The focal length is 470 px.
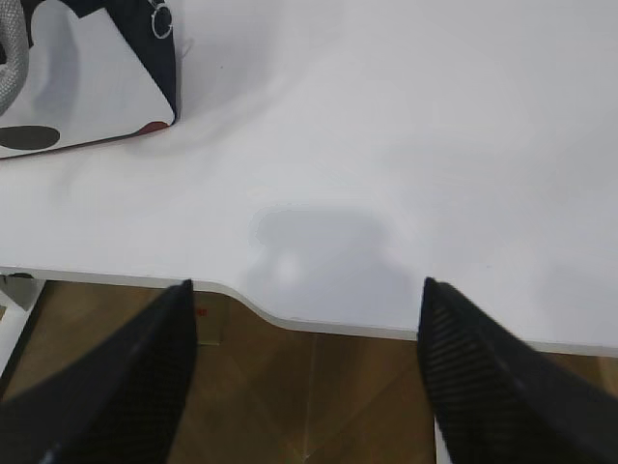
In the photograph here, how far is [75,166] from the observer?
407mm

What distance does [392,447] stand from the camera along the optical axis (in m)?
1.01

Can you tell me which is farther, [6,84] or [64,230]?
[64,230]

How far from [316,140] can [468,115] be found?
5.62 inches

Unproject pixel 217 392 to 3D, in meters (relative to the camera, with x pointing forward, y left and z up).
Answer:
(1.081, 0.212, -0.405)

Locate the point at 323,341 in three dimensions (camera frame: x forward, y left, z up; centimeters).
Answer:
(114.0, -3.0, -30.6)

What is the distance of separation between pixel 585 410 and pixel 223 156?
37.3 cm

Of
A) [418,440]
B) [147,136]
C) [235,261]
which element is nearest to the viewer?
[235,261]

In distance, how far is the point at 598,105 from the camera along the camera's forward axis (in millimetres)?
437

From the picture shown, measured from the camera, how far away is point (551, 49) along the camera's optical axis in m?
0.49

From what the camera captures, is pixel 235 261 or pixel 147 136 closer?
pixel 235 261

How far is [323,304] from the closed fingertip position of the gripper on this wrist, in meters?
0.21

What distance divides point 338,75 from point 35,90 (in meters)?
0.27

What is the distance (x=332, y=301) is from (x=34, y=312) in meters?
1.15

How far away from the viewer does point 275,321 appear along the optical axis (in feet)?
1.10

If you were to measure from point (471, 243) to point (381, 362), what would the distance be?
0.82m

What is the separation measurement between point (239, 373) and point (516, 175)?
0.88m

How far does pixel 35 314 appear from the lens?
3.984 feet

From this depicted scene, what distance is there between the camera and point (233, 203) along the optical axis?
383mm

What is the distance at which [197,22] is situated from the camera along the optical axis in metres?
0.53

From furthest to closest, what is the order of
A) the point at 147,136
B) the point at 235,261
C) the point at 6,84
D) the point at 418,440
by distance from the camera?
1. the point at 418,440
2. the point at 147,136
3. the point at 235,261
4. the point at 6,84

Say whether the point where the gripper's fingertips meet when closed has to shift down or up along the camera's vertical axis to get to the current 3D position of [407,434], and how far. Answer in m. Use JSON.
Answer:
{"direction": "down", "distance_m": 0.448}

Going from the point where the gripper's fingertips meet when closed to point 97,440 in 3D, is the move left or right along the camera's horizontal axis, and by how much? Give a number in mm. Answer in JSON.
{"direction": "left", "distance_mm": 29}

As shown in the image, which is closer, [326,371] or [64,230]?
[64,230]

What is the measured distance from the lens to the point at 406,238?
361 mm

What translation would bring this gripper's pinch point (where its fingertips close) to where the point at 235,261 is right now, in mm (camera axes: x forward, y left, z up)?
(232, 56, -10)

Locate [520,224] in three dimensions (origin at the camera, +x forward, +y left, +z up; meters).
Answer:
(0.366, -0.161, -0.008)
